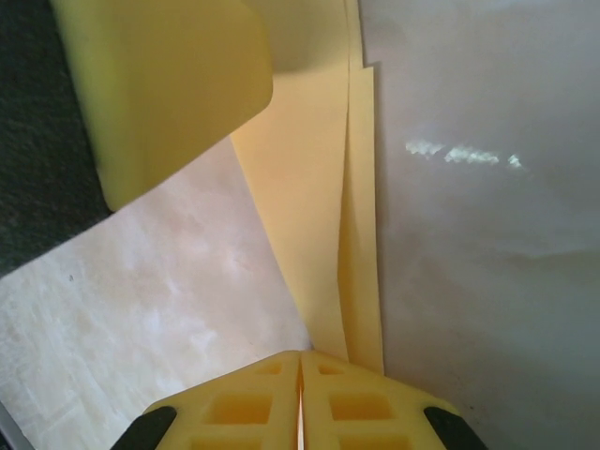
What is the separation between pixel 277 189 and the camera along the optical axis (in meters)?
0.089

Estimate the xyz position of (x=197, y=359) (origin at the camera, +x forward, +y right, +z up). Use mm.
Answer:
(123, -35, -44)

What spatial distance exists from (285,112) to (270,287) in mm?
44

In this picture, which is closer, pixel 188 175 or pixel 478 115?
pixel 478 115

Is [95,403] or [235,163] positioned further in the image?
[95,403]

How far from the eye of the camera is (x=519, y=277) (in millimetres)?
62

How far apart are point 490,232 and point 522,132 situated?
0.017 m

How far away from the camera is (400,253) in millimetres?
74

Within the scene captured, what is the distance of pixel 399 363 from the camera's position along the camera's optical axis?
0.258 feet

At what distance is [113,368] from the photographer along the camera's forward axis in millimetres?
165

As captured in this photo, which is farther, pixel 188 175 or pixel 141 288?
pixel 141 288

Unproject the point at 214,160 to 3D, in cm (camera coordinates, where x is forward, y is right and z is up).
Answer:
(10.1, -2.4, 1.9)

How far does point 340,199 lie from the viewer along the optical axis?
0.260ft

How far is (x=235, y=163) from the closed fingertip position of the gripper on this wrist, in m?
0.055

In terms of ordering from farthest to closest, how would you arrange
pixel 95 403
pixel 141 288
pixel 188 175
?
pixel 95 403 > pixel 141 288 > pixel 188 175

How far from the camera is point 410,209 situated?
0.234 feet

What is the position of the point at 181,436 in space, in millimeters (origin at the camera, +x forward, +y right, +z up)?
(56, -18, -32)

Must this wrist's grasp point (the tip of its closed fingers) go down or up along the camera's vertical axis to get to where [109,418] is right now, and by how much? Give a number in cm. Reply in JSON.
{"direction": "down", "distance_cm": 5.8}

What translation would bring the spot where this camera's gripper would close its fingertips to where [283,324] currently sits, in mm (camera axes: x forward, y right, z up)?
(3, -5, 10)

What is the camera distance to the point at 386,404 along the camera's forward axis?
0.219 ft

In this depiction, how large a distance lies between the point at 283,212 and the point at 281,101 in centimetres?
2.6

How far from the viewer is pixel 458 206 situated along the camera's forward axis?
0.066m

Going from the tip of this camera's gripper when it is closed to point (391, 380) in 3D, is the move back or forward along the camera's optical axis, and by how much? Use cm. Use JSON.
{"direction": "back", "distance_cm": 2.0}

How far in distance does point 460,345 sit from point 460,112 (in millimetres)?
43

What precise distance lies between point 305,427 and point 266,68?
0.215 ft

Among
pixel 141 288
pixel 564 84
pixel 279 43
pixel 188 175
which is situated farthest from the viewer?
pixel 141 288
